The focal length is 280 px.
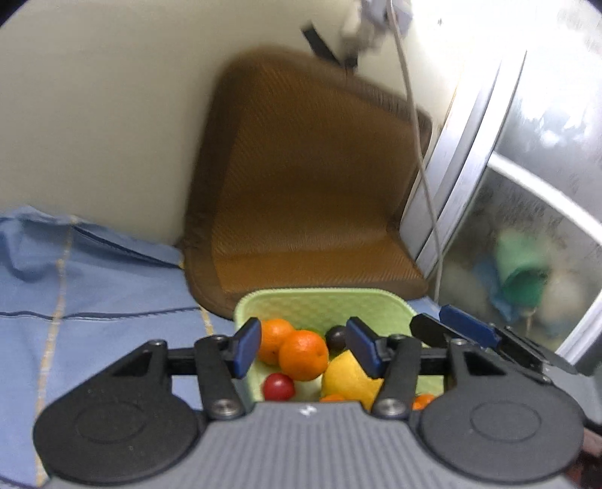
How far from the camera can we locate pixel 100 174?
9.52 inches

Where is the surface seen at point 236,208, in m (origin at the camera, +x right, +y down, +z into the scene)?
(-0.089, -0.063, 0.339)

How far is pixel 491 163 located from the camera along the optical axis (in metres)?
0.42

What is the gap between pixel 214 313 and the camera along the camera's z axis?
268mm

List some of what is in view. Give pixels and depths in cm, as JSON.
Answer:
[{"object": "dark plum", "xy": [335, 337], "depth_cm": 24.9}, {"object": "orange", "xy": [303, 354], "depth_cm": 19.0}, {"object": "brown mat", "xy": [308, 196], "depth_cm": 37.8}, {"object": "small red fruit", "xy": [278, 388], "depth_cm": 18.5}, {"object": "yellow fruit", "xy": [348, 378], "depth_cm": 18.0}, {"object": "green basket", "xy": [320, 303], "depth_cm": 25.8}]

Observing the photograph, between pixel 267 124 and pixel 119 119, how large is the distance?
16.9 centimetres

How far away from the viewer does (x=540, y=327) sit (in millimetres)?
365

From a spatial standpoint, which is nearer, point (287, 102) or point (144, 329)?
point (144, 329)

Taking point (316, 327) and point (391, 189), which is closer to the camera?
point (316, 327)

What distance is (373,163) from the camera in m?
0.40

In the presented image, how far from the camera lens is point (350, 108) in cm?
31.9

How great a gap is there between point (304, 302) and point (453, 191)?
416 mm

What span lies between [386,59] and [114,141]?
37.3 cm

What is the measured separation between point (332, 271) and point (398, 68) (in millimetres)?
326

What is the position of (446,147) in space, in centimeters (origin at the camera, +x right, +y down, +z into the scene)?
(26.1, -20.9, 45.4)

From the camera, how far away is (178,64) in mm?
218

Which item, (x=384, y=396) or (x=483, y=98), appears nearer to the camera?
(x=384, y=396)

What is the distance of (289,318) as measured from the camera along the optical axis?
0.25 meters
